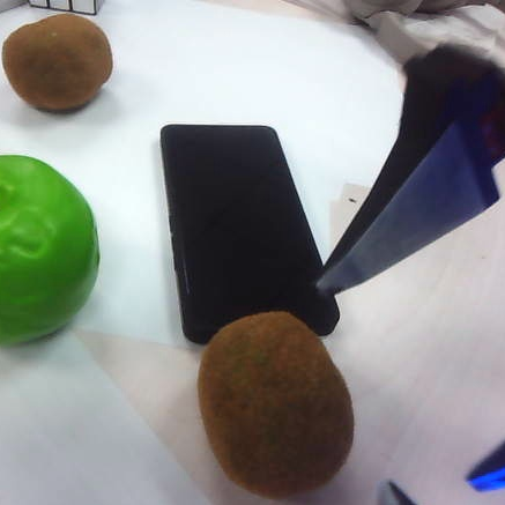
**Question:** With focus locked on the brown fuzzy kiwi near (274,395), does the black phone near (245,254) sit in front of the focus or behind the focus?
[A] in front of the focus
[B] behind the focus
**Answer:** B

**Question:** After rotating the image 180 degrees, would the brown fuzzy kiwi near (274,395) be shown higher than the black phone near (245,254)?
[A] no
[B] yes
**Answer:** B

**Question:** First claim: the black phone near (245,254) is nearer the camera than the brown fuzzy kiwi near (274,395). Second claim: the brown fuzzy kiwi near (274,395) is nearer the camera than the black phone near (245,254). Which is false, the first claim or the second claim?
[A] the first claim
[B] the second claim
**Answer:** A

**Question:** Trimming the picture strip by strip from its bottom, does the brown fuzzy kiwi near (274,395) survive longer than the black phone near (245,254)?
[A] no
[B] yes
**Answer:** A

